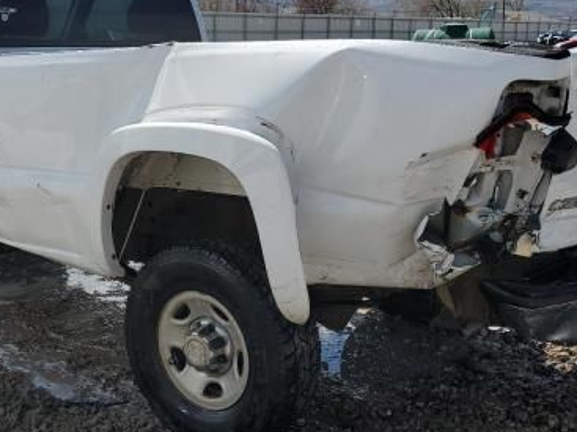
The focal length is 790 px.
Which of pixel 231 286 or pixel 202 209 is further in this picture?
pixel 202 209

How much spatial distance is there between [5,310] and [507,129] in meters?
3.30

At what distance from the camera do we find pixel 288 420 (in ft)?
9.71

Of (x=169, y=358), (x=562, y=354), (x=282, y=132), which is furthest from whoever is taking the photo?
(x=562, y=354)

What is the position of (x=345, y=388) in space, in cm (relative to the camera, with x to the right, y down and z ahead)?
(27, 82, 380)

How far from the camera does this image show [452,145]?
2518mm

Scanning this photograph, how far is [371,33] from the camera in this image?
45.1 m

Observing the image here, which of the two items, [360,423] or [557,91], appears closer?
[557,91]

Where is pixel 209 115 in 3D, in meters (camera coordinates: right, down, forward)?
(-0.28, -0.36, 2.79)

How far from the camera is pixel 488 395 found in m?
3.79

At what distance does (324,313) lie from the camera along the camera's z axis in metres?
3.09

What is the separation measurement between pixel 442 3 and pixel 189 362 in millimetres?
74936

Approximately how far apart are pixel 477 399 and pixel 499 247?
1197mm

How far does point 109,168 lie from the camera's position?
9.95 ft

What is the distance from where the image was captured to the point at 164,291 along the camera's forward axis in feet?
10.1

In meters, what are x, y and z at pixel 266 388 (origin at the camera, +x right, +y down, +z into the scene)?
(-0.08, 0.62, 2.86)

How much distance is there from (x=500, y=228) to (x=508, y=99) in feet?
1.51

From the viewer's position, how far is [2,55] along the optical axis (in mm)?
3584

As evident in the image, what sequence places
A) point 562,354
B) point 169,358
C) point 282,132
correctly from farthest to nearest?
point 562,354
point 169,358
point 282,132

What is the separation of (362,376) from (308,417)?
0.53m

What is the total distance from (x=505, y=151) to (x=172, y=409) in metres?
1.62

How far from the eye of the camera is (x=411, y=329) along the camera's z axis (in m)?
4.58

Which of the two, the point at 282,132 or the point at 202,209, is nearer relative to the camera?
the point at 282,132
